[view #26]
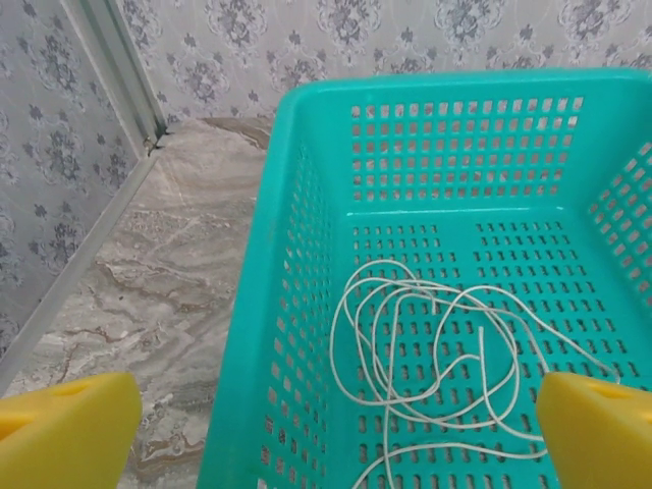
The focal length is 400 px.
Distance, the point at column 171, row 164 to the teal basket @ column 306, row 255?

9.9 inches

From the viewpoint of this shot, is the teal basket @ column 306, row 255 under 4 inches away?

No

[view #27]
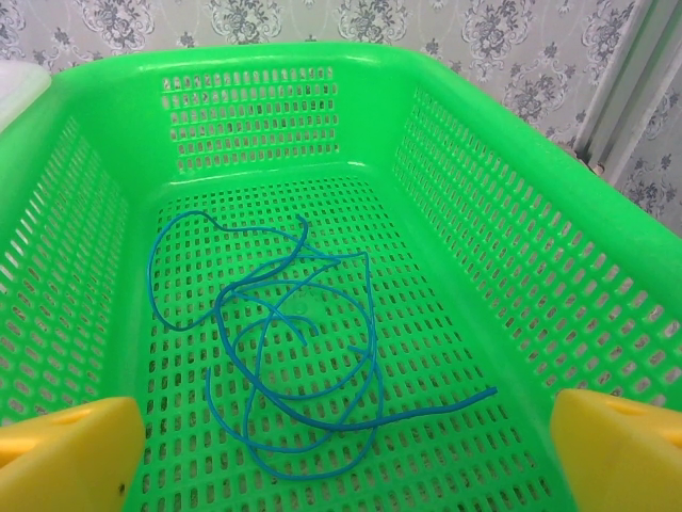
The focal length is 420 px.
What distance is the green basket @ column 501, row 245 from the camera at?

8.8 inches

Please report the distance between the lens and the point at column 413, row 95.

11.9 inches

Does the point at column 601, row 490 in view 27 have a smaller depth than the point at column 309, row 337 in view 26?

Yes

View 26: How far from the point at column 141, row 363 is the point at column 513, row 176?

11.7 inches

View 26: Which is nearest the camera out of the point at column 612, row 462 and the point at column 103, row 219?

The point at column 612, row 462

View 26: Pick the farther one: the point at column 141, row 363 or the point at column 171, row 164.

The point at column 171, row 164

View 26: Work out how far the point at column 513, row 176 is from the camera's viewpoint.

11.9 inches

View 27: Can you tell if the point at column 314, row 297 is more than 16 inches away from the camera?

No

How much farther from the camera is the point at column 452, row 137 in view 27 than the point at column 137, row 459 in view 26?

1.6 inches

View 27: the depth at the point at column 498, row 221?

8.9 inches

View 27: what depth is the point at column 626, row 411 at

3.1 inches

